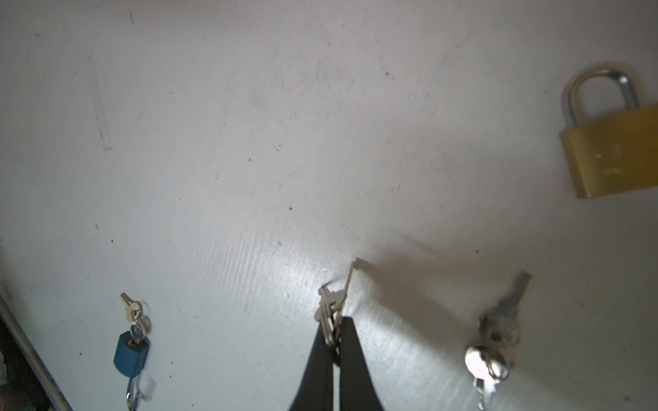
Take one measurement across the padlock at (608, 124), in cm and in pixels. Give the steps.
Real span ≈ 4.6 cm
Endpoints: (608, 63), (608, 194)
Span in pixels = 194 − 63 = 131 px
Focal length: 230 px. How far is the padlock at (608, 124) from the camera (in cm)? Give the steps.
Distance = focal length × real span ÷ span in pixels = 230 × 4.6 ÷ 131 = 8.1 cm
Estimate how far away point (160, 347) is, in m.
0.183
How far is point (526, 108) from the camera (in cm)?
9.4
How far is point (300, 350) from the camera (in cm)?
7.4
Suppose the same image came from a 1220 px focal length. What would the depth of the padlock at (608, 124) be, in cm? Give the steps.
Distance = focal length × real span ÷ span in pixels = 1220 × 4.6 ÷ 131 = 42.8 cm
